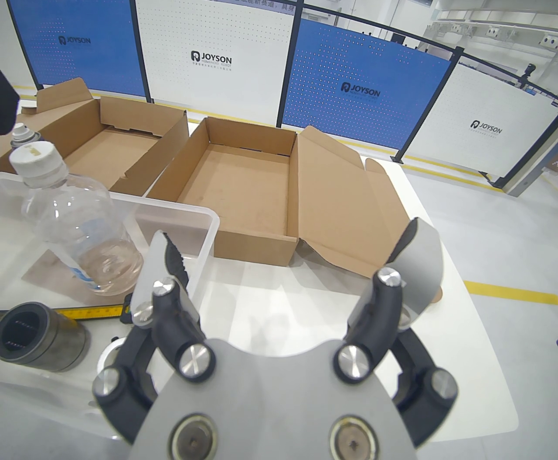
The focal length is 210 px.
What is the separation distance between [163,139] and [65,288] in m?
0.288

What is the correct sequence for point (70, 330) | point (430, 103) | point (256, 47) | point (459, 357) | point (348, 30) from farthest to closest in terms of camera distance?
point (430, 103) → point (256, 47) → point (348, 30) → point (459, 357) → point (70, 330)

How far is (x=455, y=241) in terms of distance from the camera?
1.580 metres

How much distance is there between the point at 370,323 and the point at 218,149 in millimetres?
507

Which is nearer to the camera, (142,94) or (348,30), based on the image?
(348,30)

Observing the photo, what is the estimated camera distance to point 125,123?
470 mm

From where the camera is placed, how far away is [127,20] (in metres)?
1.778

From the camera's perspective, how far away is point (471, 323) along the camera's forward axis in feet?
0.997

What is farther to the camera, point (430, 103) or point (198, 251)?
point (430, 103)

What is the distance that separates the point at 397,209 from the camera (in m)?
0.456

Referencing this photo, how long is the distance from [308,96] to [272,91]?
0.381 metres

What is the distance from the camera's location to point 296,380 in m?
0.052

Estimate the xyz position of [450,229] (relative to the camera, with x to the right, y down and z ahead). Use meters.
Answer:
(1.425, 0.072, 1.666)

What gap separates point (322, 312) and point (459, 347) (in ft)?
0.665

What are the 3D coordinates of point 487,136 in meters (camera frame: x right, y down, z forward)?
(2.325, -0.939, 2.155)

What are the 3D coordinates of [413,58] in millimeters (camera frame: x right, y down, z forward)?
(1228, -1477, 1779)

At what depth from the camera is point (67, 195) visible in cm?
15.9

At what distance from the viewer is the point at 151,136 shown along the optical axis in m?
0.488

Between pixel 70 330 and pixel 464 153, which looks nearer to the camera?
pixel 70 330

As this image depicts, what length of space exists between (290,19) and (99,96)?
7.706 feet

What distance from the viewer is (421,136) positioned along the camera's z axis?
89.97 inches

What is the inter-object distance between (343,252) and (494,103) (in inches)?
115.11

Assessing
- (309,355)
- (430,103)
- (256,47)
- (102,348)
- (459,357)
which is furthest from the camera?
(430,103)
